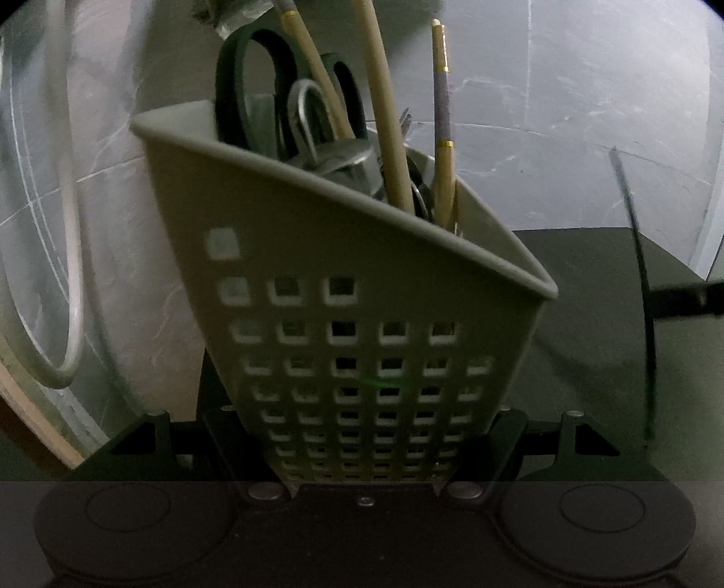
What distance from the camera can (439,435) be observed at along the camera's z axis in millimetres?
82

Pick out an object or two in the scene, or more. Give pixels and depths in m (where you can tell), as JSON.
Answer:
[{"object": "gold-banded pen", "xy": [441, 113]}, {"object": "pale perforated plastic utensil basket", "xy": [344, 290], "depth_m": 0.061}, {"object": "basket stand black-handled scissors", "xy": [254, 91]}]

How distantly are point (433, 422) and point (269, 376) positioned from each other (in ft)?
0.133

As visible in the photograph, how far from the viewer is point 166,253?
355 mm

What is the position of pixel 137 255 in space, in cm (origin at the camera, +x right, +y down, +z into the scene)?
(-27.7, -6.6, 34.3)

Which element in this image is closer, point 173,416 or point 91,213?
point 91,213

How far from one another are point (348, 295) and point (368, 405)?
2.9cm

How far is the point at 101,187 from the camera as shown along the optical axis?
281 mm

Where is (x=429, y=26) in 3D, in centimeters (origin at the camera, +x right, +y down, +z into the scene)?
(7.2, -32.0, 28.0)

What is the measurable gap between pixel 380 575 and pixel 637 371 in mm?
295

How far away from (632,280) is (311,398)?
44.9 centimetres

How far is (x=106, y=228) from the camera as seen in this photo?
12.17 inches

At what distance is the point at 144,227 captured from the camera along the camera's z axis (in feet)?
1.075

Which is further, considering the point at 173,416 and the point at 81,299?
the point at 173,416

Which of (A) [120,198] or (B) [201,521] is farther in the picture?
(A) [120,198]

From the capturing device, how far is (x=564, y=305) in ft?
0.972

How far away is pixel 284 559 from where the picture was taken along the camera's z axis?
0.040 metres

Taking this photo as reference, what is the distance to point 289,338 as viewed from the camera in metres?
0.066
